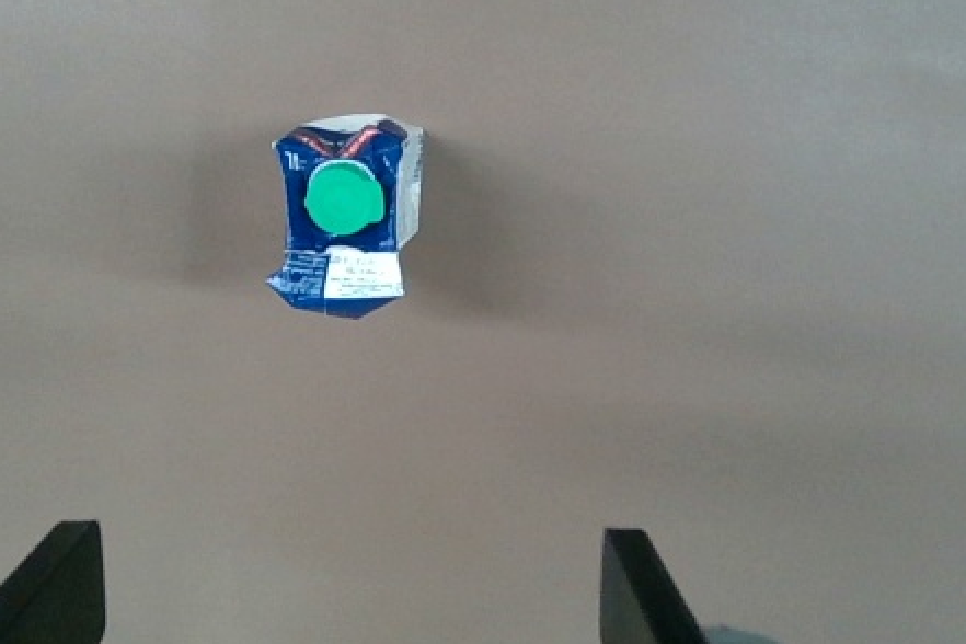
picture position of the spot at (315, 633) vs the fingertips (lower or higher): lower
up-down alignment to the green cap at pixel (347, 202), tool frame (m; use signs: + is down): -0.05
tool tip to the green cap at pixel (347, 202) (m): 0.23
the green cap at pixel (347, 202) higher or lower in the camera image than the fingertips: higher
